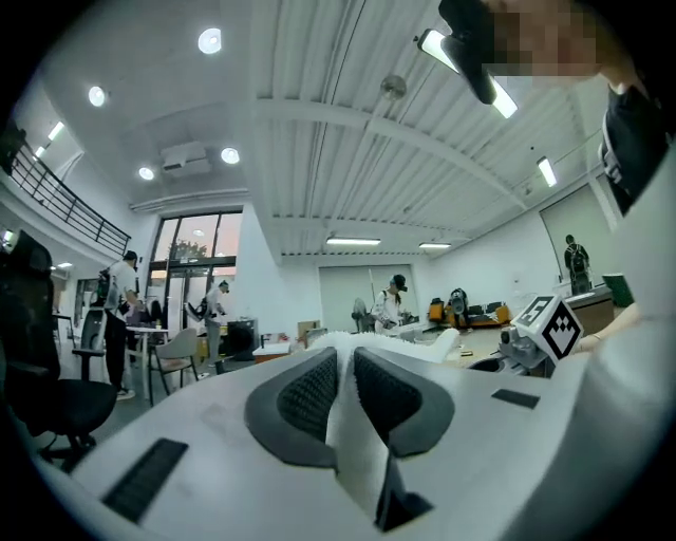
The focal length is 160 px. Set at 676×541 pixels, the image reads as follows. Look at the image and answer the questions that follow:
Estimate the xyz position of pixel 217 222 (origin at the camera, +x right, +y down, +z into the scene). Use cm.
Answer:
(-414.8, -157.6, 438.1)

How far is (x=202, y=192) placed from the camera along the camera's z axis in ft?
12.033

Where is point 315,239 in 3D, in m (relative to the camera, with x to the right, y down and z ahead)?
(-0.651, -0.737, 3.767)

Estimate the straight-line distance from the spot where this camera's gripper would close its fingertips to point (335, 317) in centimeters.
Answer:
450.0

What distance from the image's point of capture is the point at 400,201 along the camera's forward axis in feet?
8.817

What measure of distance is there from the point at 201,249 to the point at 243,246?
155.6 centimetres

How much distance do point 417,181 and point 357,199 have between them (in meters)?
1.017

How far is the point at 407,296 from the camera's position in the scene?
522.1 centimetres

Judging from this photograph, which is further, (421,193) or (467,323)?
(467,323)

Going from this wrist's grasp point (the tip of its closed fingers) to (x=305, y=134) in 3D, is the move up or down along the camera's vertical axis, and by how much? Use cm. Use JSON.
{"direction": "up", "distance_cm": 148.0}

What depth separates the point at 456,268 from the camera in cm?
466.3

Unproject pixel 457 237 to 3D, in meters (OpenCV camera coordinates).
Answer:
(3.370, -0.957, 4.027)

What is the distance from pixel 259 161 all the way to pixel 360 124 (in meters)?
1.067

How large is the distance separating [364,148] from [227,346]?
14.220 ft

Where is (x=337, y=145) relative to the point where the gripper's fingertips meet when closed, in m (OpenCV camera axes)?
(-0.064, -1.480, 1.443)

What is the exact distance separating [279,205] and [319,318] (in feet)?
10.043

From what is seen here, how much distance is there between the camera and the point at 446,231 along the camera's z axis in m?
3.941

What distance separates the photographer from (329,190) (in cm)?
227.4

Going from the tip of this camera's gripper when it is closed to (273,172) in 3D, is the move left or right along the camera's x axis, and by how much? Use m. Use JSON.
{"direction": "left", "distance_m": 0.893}

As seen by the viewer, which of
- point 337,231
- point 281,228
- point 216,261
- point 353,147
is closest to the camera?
point 353,147

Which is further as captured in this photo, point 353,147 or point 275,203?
point 275,203

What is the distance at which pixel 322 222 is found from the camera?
2.930 meters

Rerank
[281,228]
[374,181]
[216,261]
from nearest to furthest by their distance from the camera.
[374,181], [281,228], [216,261]

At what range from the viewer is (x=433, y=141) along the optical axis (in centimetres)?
141.4

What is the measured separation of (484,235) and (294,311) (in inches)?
234.95

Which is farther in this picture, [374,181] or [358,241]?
[358,241]

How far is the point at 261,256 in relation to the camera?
4.264 meters
